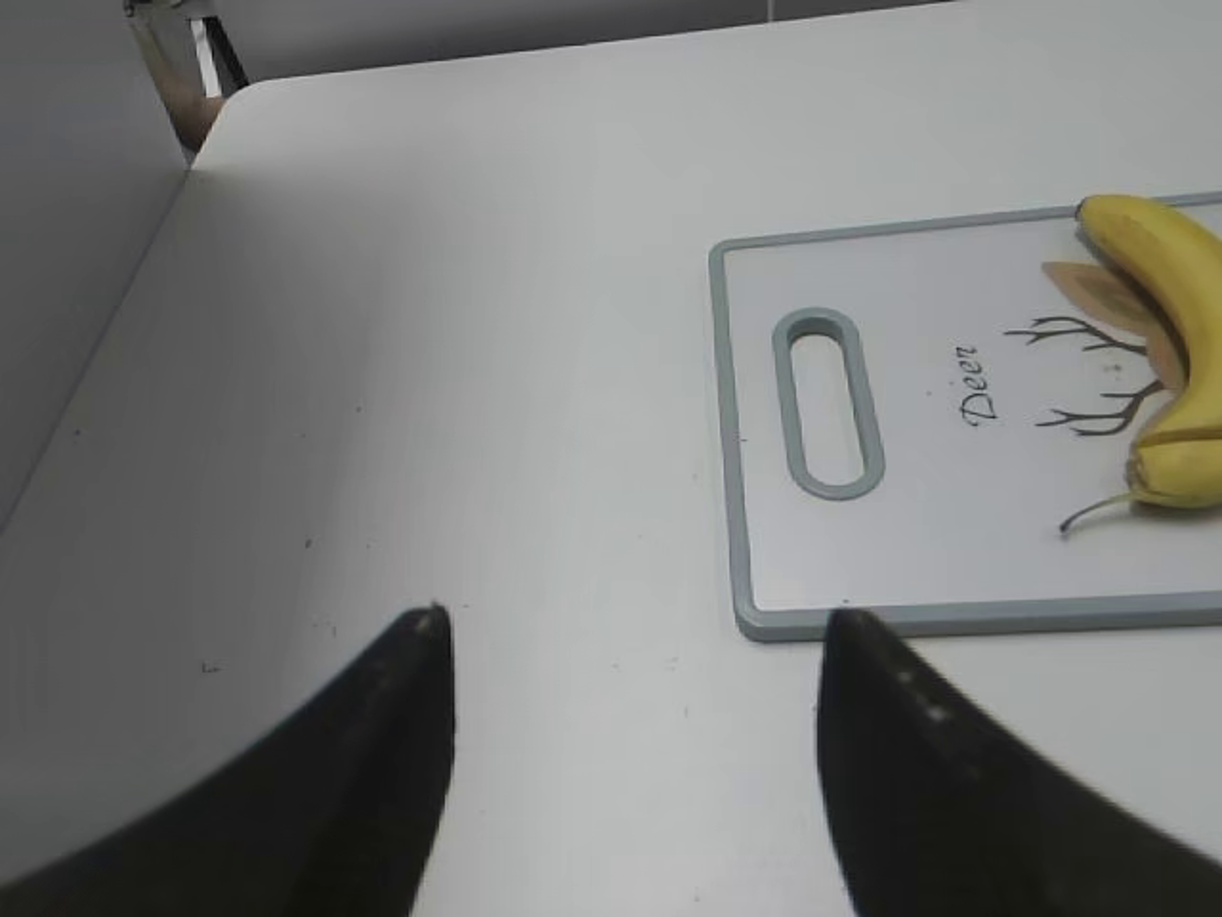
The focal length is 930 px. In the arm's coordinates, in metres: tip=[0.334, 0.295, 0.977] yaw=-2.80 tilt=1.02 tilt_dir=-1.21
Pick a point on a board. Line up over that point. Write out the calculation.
Board: at (898, 575)
Where the gripper would land: below the image
Gap right in the image ~ 0.099 m
Gap up in the image ~ 0.129 m
Image right, in the arm's axes = (cos(yaw), sin(yaw)) = (cos(-2.80), sin(-2.80)) = (-0.942, -0.335)
Image up, in the arm's axes = (-sin(yaw), cos(yaw)) = (0.335, -0.942)
Move = gap right * image right + gap up * image up = 0.099 * (-0.942, -0.335) + 0.129 * (0.335, -0.942) = (-0.050, -0.155) m
Goal = tip + move = (0.334, 0.295) + (-0.050, -0.155) = (0.284, 0.140) m
Distance to move = sqrt((-0.050)**2 + (-0.155)**2) = 0.163 m
Already lined up (within 0.02 m)? 0.163 >= 0.02, so no
